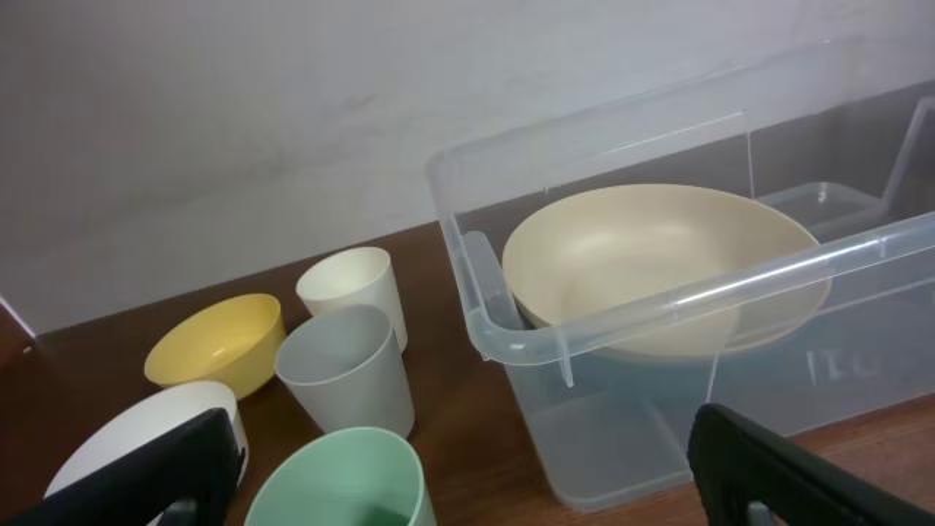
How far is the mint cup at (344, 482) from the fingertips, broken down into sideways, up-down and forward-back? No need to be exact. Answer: The three-part move needed to put the fingertips on the mint cup at (344, 482) is 6 centimeters to the left, 13 centimeters down and 9 centimeters forward.
